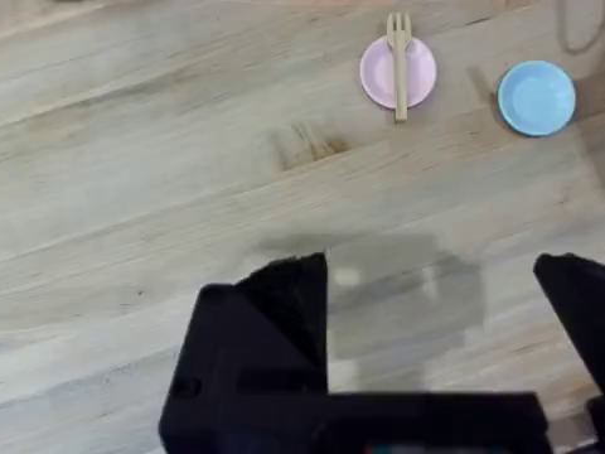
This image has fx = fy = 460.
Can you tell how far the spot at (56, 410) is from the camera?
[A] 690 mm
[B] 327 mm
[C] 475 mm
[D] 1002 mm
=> [C] 475 mm
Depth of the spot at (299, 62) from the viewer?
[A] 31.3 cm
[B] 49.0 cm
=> [B] 49.0 cm
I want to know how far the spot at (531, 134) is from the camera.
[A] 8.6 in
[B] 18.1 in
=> [B] 18.1 in
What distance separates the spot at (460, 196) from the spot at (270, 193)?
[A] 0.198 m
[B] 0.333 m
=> [A] 0.198 m
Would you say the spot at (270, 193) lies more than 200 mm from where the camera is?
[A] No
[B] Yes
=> [B] Yes
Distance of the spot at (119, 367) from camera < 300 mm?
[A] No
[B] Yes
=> [A] No
